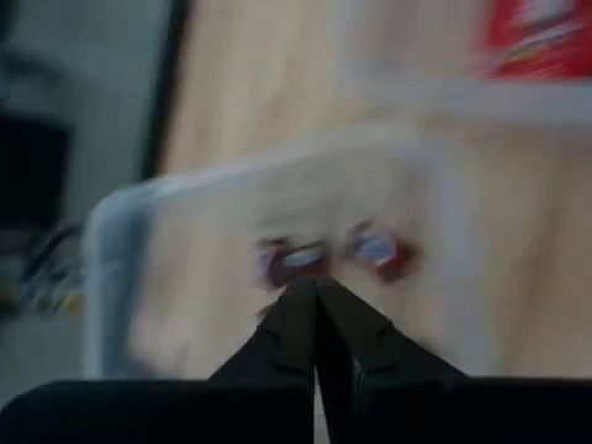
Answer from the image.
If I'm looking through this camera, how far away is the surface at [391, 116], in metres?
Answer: 0.319 m
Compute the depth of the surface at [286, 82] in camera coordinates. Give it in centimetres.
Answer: 37.7 cm
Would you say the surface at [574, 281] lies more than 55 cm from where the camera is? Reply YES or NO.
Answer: NO
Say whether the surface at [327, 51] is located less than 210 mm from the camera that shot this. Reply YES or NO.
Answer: NO
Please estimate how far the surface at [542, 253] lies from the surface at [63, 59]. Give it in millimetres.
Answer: 2793 mm
